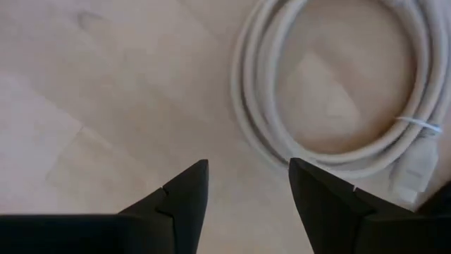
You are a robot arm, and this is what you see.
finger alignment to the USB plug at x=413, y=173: right 14 centimetres, down 4 centimetres
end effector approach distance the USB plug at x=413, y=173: 6 centimetres
